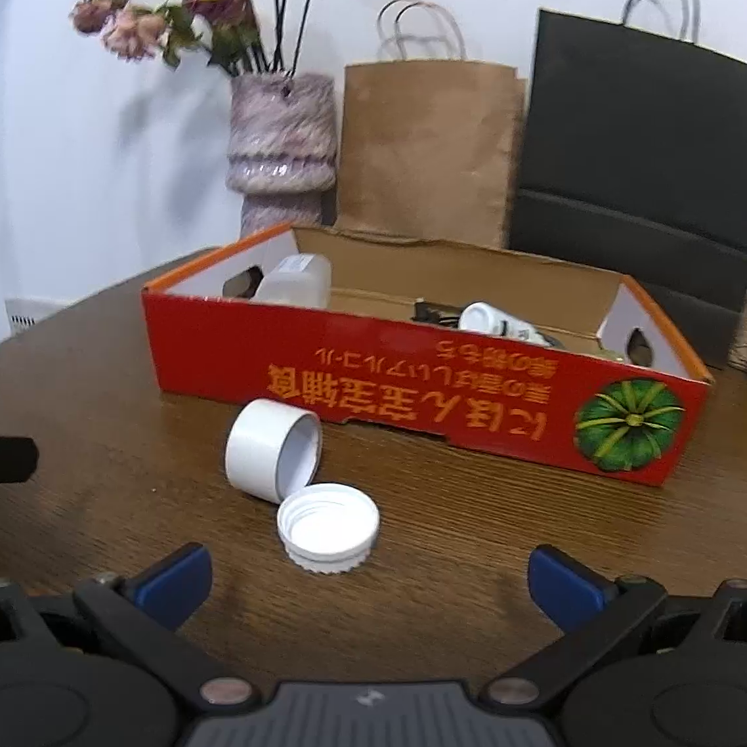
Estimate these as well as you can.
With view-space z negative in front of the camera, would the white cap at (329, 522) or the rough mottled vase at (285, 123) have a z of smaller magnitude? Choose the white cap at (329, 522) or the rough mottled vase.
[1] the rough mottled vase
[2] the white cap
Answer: [2]
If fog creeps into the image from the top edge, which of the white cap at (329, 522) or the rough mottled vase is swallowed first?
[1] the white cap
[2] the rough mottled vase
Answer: [2]
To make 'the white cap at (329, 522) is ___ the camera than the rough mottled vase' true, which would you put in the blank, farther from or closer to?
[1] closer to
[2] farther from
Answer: [1]
